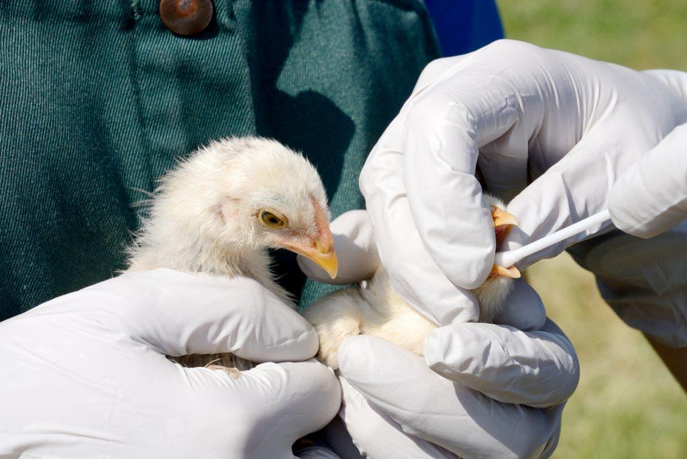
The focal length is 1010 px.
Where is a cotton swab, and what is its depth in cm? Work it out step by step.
Location: (550, 239)
Opposite edges: (494, 263), (609, 213)
Size in the image = √((609 - 494)² + (263 - 213)²) = 125 px
True size ≈ 3.6 cm
Depth = focal length × true size / size in the image = 1010 × 3.6 / 125 = 29.1 cm
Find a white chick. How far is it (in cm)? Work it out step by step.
Location: (235, 220)
Opposite edges: (126, 269), (316, 171)
Size in the image = √((316 - 126)² + (269 - 171)²) = 214 px
True size ≈ 6.6 cm
Depth = focal length × true size / size in the image = 1010 × 6.6 / 214 = 31.1 cm
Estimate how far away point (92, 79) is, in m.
0.30
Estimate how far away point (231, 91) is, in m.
0.31
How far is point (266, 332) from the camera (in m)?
0.30
